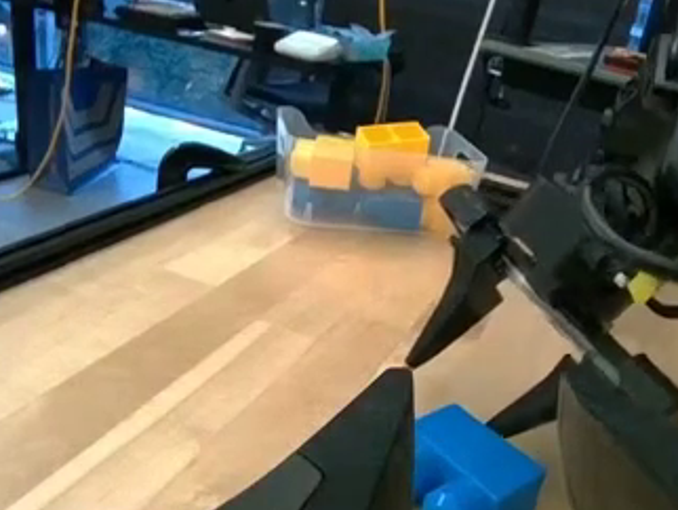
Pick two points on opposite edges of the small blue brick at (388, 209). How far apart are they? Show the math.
Real size ≈ 6.1 cm
Edges: (361, 209), (422, 209)
Size in pixels = 422 − 361 = 61 px
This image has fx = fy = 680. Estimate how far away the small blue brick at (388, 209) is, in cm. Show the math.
Distance = focal length × real size / size in pixels = 680 × 6.1 / 61 = 68.0 cm
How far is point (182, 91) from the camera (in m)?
3.456
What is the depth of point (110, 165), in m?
3.025
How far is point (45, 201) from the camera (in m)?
2.623
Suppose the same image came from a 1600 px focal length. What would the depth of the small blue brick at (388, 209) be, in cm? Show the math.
Distance = focal length × real size / size in pixels = 1600 × 6.1 / 61 = 160.0 cm
